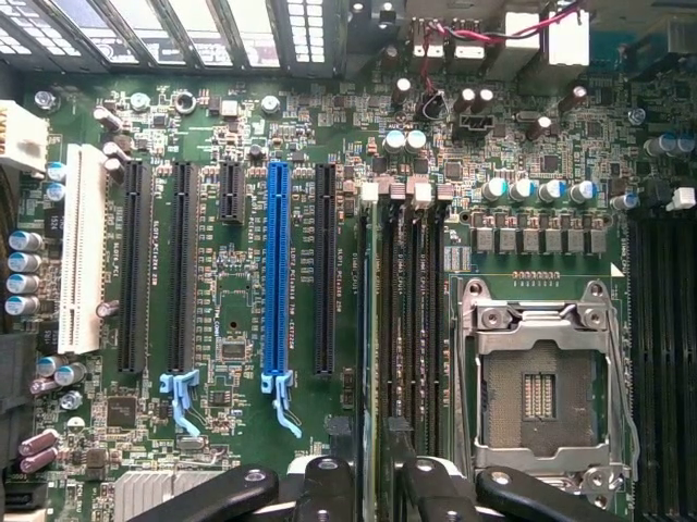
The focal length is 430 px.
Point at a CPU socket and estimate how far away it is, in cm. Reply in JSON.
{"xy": [546, 382], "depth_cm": 19.0}
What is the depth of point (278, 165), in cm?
18.4
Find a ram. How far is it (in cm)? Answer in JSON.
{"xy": [374, 317], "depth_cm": 18.7}
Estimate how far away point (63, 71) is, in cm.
19.1
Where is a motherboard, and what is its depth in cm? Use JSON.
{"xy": [228, 434], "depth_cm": 18.6}
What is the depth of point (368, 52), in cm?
19.4
